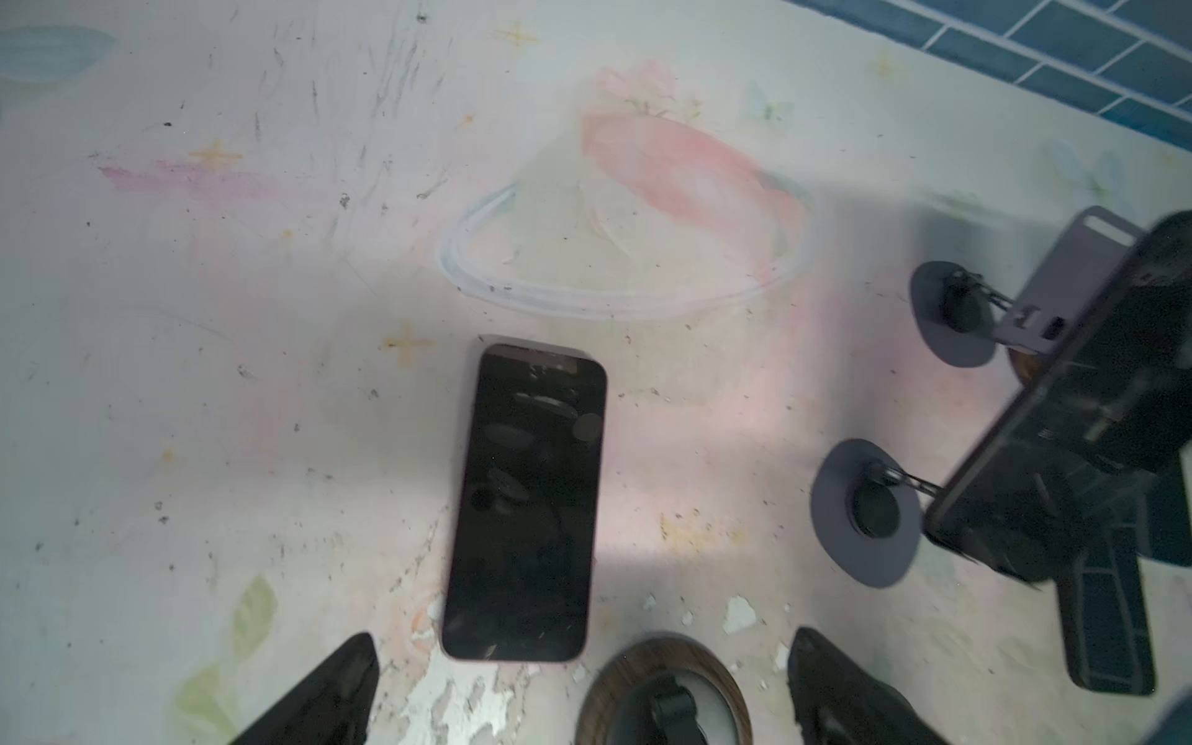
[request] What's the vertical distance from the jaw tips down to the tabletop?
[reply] 5.1in
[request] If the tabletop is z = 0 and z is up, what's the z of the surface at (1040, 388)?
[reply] 4.3in
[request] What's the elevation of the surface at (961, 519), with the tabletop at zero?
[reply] 3.0in
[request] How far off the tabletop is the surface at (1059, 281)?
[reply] 2.7in
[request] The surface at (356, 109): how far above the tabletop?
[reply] 0.0in
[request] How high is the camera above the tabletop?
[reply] 9.0in
